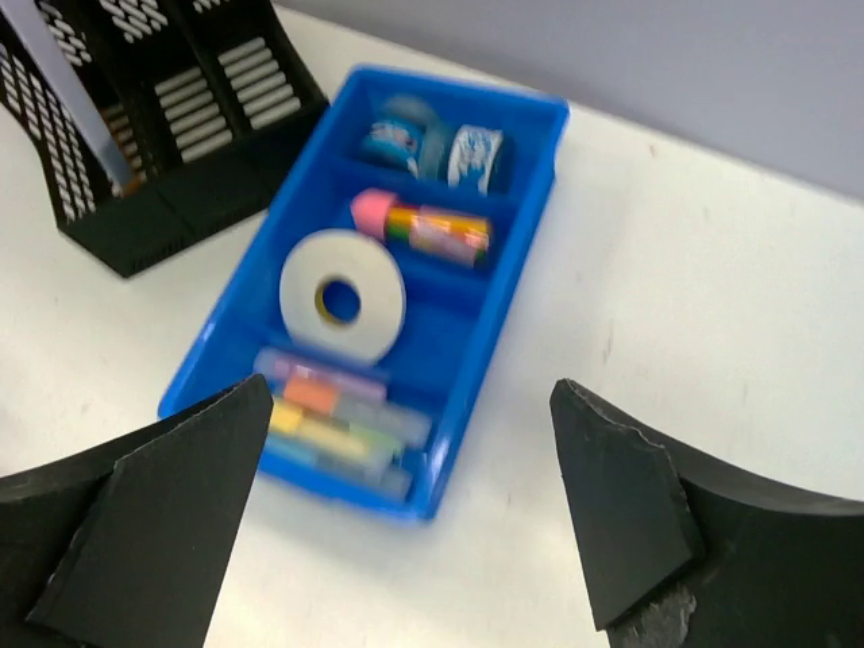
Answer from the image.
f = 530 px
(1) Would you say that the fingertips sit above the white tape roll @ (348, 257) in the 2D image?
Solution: No
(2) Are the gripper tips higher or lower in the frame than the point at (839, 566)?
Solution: Higher
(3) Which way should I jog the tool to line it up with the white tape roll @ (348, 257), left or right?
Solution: Left
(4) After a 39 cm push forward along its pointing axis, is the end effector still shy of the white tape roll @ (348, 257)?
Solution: No
